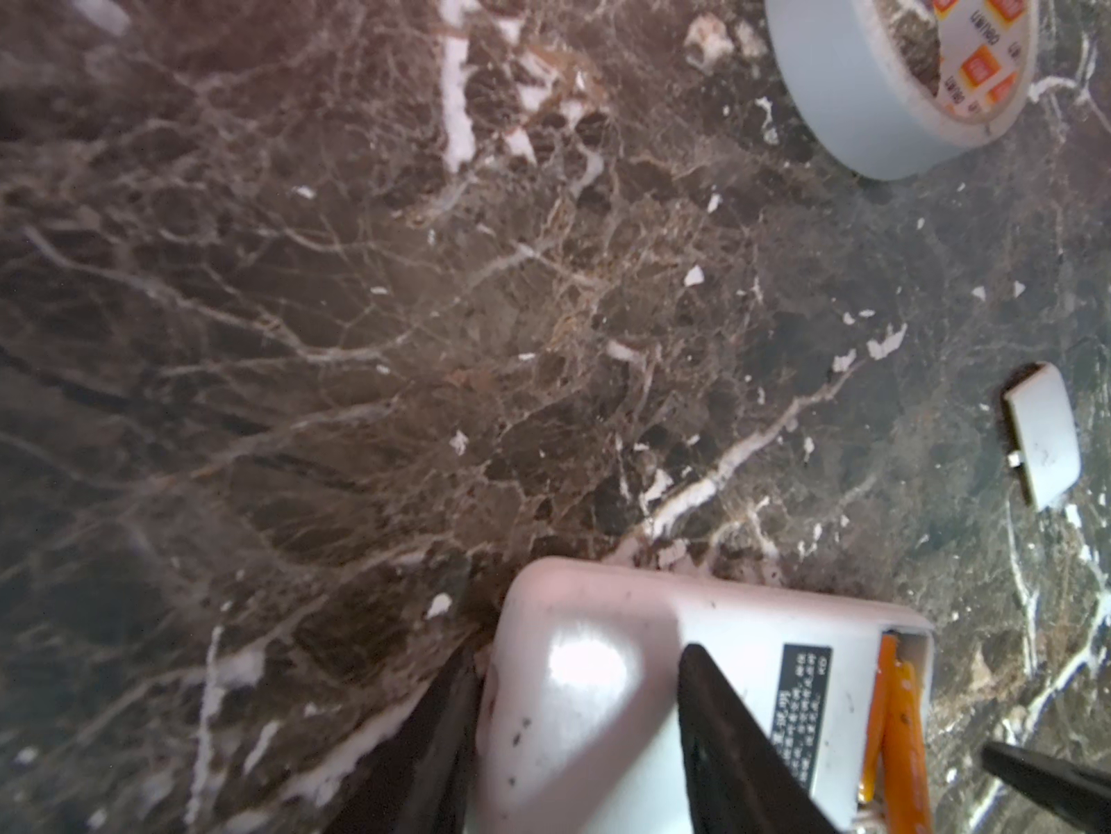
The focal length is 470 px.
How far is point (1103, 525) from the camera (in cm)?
21.7
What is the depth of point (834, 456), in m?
0.144
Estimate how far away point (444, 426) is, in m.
0.097
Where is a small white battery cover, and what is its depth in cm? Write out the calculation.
Pixel: (1039, 397)
Opposite edges: (1031, 376), (1060, 495)
Size in pixels = √((1060 - 1031)² + (495 - 376)²) = 122 px
Actual size ≈ 4.9 cm
Depth = focal length × actual size / size in pixels = 470 × 4.9 / 122 = 18.9 cm
